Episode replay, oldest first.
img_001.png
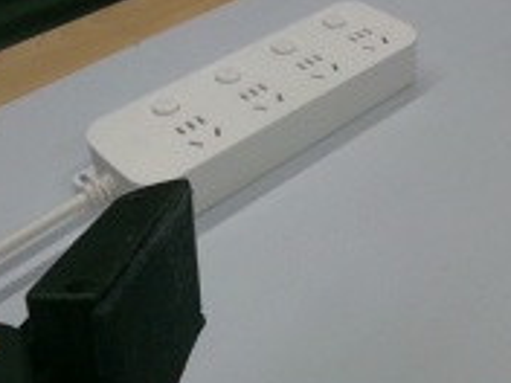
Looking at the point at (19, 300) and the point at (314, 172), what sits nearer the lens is the point at (19, 300).
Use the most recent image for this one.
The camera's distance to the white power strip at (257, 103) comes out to 34.9 centimetres.
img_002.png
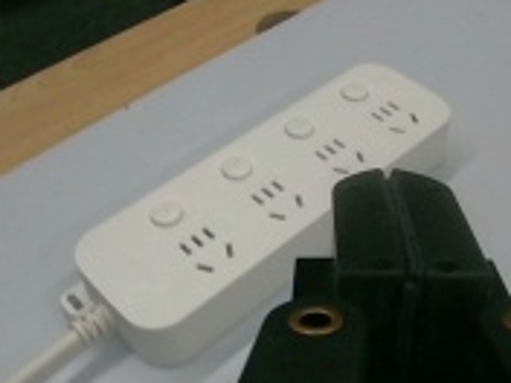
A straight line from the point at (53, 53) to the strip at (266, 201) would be 154.3 centimetres long.
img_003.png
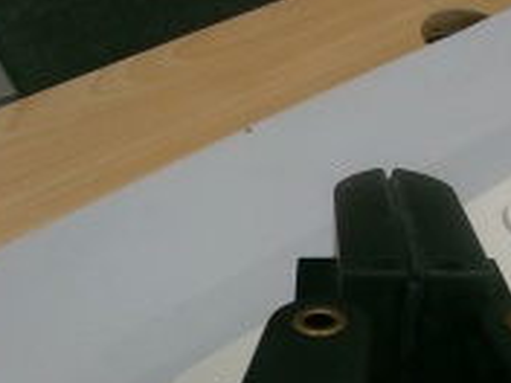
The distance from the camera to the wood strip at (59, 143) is 30.9 centimetres.
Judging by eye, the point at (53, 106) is 32.7 centimetres from the camera.
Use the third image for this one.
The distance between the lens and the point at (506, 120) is 27.8 centimetres.
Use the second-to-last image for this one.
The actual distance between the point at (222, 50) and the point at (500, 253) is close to 26.8 centimetres.
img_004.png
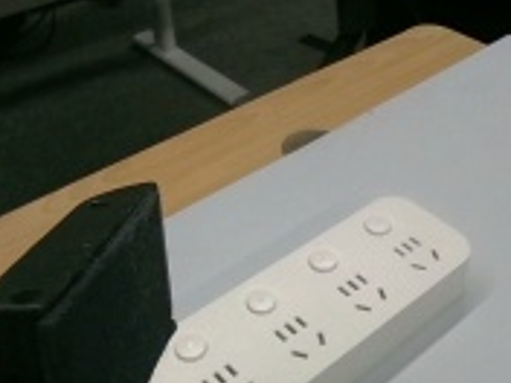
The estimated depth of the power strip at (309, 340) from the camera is 29.3 centimetres.
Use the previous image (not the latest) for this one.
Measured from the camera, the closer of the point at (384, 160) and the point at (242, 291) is the point at (242, 291).
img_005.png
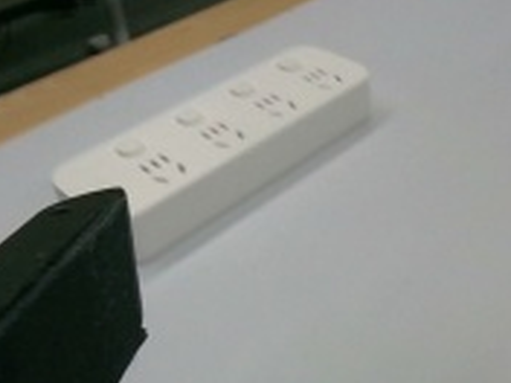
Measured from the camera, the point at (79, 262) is 8.6 centimetres away.
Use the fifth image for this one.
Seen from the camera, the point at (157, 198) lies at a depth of 32.4 centimetres.
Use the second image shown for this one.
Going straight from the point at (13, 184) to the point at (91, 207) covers 5.1 centimetres.
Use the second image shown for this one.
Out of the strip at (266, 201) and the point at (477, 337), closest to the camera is the point at (477, 337).
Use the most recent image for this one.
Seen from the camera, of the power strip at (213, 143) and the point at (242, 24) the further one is the point at (242, 24).
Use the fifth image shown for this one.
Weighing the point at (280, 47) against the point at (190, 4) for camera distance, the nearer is the point at (280, 47).
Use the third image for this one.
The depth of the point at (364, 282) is 8.4 centimetres.
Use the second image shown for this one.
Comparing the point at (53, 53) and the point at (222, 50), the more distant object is the point at (53, 53).
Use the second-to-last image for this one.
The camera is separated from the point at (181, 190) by 47.4 centimetres.
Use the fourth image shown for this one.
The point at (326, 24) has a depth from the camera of 222.2 centimetres.
